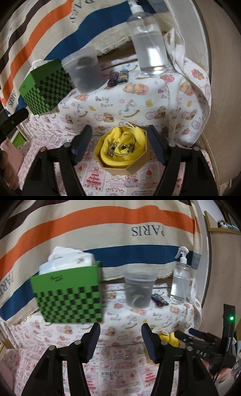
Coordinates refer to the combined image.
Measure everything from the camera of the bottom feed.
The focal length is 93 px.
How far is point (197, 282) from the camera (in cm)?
30.5
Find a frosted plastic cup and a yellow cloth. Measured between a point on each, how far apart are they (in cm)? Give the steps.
Frosted plastic cup: at (139, 289), depth ≈ 24.5 cm
Yellow cloth: at (170, 338), depth ≈ 26.8 cm
Gap across the image ≈ 20.1 cm
Depth gap = 26.8 − 24.5 = 2.3 cm
Total distance = √(gap across the image² + depth gap²) = √(20.1² + 2.3²) = 20.2 cm
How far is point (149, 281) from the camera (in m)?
0.231
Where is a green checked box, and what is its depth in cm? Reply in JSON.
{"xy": [69, 296], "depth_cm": 17.5}
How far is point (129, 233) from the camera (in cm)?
24.2
